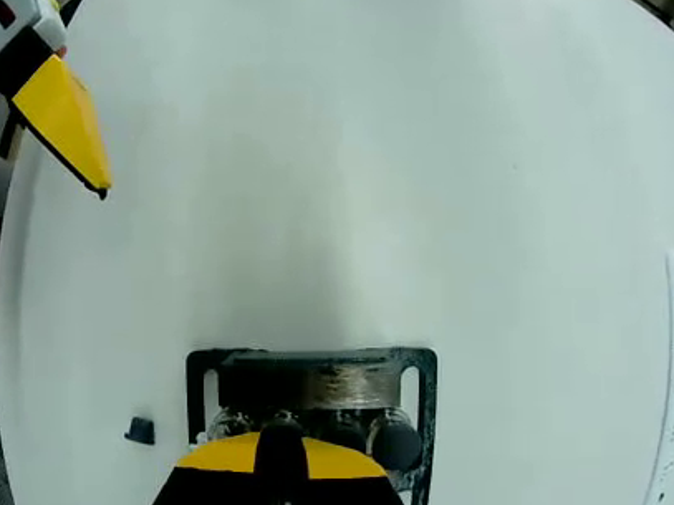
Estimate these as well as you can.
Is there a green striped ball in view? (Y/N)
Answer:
N
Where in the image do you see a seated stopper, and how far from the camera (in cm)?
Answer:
column 396, row 437, 11.9 centimeters
